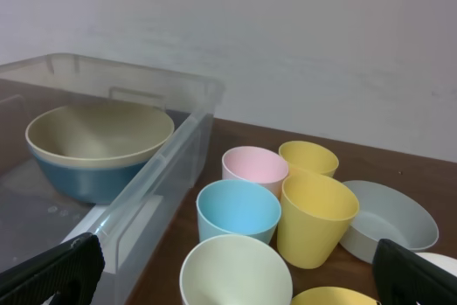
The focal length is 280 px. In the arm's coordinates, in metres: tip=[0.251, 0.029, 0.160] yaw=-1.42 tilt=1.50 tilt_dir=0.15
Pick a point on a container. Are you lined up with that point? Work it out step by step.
Container: pixel (17, 218)
Where the gripper would land if lowered vertically: below the image
Gap right in the image ≈ -0.232 m
Gap up in the image ≈ 0.173 m
Image right, in the arm's axes = (cos(yaw), sin(yaw)) = (cos(-1.42), sin(-1.42)) = (0.150, -0.989)
Image up, in the arm's axes = (-sin(yaw), cos(yaw)) = (0.989, 0.150)
Move = gap right * image right + gap up * image up = -0.232 * (0.150, -0.989) + 0.173 * (0.989, 0.150) = (0.136, 0.255) m
New position = tip + move = (0.251, 0.029) + (0.136, 0.255) = (0.387, 0.284) m
Length of the move = sqrt(0.136^2 + 0.255^2) = 0.289 m
Lined up (within 0.02 m)? 0.289 >= 0.02, so no
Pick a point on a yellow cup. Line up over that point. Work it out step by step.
Yellow cup: pixel (318, 200)
Where the gripper would land if lowered vertically: below the image
Gap right in the image ≈ 0.103 m
Gap up in the image ≈ 0.194 m
Image right, in the arm's axes = (cos(yaw), sin(yaw)) = (cos(-1.42), sin(-1.42)) = (0.150, -0.989)
Image up, in the arm's axes = (-sin(yaw), cos(yaw)) = (0.989, 0.150)
Move = gap right * image right + gap up * image up = 0.103 * (0.150, -0.989) + 0.194 * (0.989, 0.150) = (0.207, -0.073) m
New position = tip + move = (0.251, 0.029) + (0.207, -0.073) = (0.458, -0.044) m
Length of the move = sqrt(0.207^2 + (-0.073)^2) = 0.219 m
Already lined up (within 0.02 m)? 0.219 >= 0.02, so no
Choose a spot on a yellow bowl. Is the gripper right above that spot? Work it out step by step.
Yellow bowl: pixel (324, 301)
Where the gripper would land if lowered vertically: below the image
Gap right in the image ≈ 0.083 m
Gap up in the image ≈ 0.080 m
Image right, in the arm's axes = (cos(yaw), sin(yaw)) = (cos(-1.42), sin(-1.42)) = (0.150, -0.989)
Image up, in the arm's axes = (-sin(yaw), cos(yaw)) = (0.989, 0.150)
Move = gap right * image right + gap up * image up = 0.083 * (0.150, -0.989) + 0.080 * (0.989, 0.150) = (0.092, -0.070) m
New position = tip + move = (0.251, 0.029) + (0.092, -0.070) = (0.343, -0.041) m
Length of the move = sqrt(0.092^2 + (-0.070)^2) = 0.116 m
Lined up (within 0.02 m)? 0.116 >= 0.02, so no
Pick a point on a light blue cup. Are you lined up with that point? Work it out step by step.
Light blue cup: pixel (238, 205)
Where the gripper would land if lowered vertically: below the image
Gap right in the image ≈ 0.012 m
Gap up in the image ≈ 0.169 m
Image right, in the arm's axes = (cos(yaw), sin(yaw)) = (cos(-1.42), sin(-1.42)) = (0.150, -0.989)
Image up, in the arm's axes = (-sin(yaw), cos(yaw)) = (0.989, 0.150)
Move = gap right * image right + gap up * image up = 0.012 * (0.150, -0.989) + 0.169 * (0.989, 0.150) = (0.169, 0.013) m
New position = tip + move = (0.251, 0.029) + (0.169, 0.013) = (0.420, 0.042) m
Length of the move = sqrt(0.169^2 + 0.013^2) = 0.169 m
Lined up (within 0.02 m)? 0.169 >= 0.02, so no
